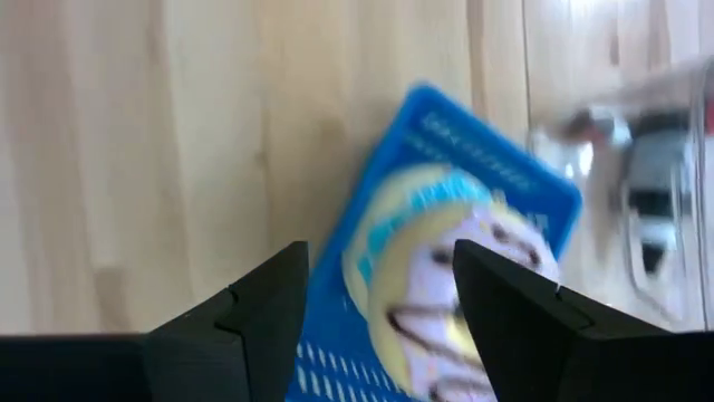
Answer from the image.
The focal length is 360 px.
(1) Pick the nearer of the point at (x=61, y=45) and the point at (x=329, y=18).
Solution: The point at (x=61, y=45).
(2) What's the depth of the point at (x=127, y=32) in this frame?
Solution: About 17.8 centimeters.
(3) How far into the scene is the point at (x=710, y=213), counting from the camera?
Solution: About 30.8 centimeters.
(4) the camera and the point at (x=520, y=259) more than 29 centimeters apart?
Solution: No.
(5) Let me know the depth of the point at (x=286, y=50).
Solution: About 20.0 centimeters.
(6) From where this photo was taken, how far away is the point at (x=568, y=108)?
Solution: About 25.8 centimeters.
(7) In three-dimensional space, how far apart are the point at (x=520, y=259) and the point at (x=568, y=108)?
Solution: About 17.1 centimeters.
